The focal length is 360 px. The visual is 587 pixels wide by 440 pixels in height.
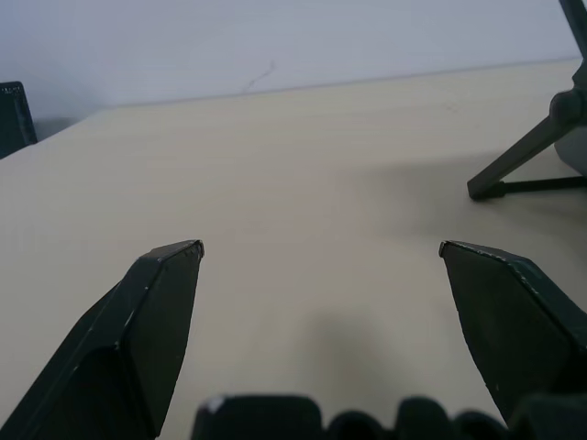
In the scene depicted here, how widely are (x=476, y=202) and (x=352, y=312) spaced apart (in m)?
0.129

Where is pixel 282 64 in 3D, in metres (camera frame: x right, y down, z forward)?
(-0.015, -0.223, 0.497)

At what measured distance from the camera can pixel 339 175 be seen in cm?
28.4

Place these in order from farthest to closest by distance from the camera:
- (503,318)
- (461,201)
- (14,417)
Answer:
1. (461,201)
2. (503,318)
3. (14,417)

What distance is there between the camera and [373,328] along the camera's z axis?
0.151 metres

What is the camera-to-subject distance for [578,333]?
59mm

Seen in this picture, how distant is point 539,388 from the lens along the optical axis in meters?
0.064

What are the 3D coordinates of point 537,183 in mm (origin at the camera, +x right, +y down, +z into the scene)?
(158, -26, 228)

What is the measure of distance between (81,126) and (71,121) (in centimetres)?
5.6

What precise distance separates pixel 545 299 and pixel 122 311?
7.6 centimetres

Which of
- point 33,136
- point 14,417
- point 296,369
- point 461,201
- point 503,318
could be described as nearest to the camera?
point 14,417

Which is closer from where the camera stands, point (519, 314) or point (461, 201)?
point (519, 314)

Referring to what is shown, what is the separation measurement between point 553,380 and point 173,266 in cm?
7.6

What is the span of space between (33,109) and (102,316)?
25.62 inches

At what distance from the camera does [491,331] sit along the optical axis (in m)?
0.077

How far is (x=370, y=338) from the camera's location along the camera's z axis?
0.482 feet

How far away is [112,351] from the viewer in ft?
0.190

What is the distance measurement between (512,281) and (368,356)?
0.267ft

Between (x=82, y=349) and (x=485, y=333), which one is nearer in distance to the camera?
(x=82, y=349)

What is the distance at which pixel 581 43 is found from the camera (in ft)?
0.418

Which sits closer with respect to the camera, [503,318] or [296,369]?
[503,318]

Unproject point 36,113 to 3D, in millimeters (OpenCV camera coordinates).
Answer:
(-408, -176, 558)

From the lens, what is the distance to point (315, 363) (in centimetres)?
14.1
